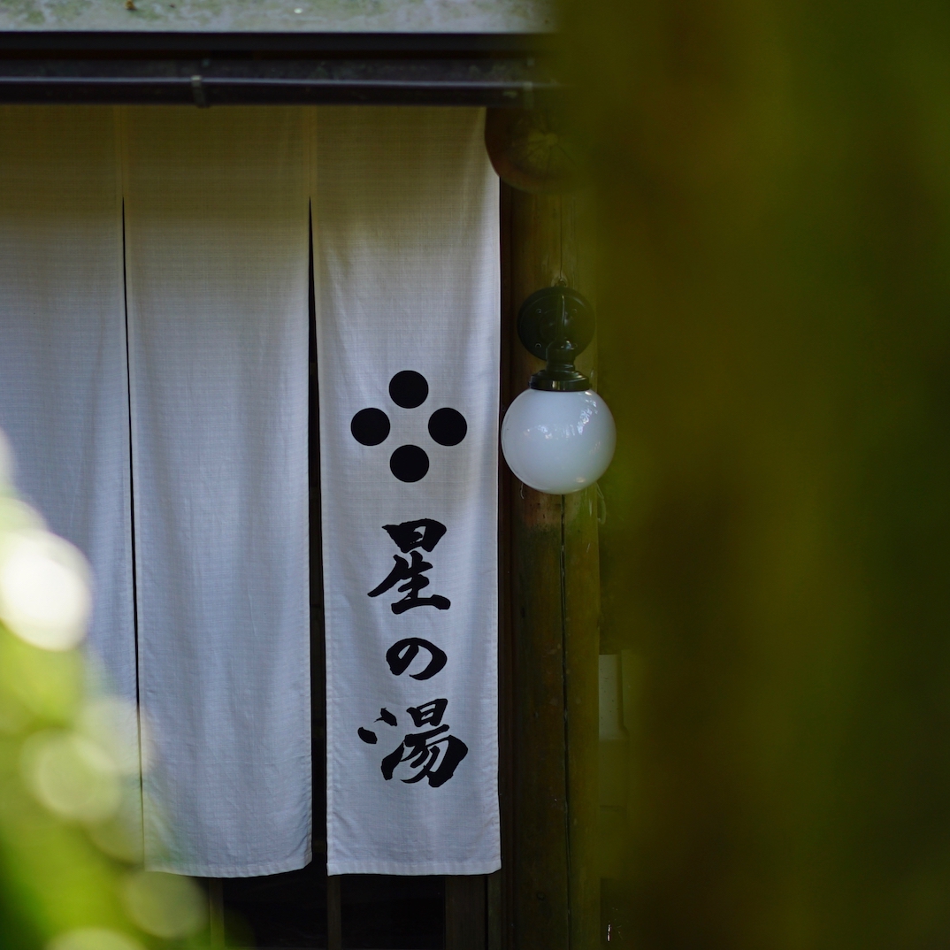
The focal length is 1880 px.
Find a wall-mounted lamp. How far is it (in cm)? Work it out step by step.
Position in the image: (558, 399)
Edges: (555, 286), (560, 494)
Size in the image = sqrt((560 - 555)**2 + (494 - 286)**2) = 208 px
Real size ~ 39.8 cm
Depth = focal length * real size / size in the image = 1880 * 39.8 / 208 = 359.7 cm
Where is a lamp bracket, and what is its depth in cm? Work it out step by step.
Position in the image: (557, 335)
Edges: (552, 286), (562, 390)
Size in the image = sqrt((562 - 552)**2 + (390 - 286)**2) = 104 px
Real size ~ 20.2 cm
Depth = focal length * real size / size in the image = 1880 * 20.2 / 104 = 365.2 cm
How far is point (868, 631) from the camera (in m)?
1.307
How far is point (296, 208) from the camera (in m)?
3.714
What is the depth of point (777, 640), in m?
1.309
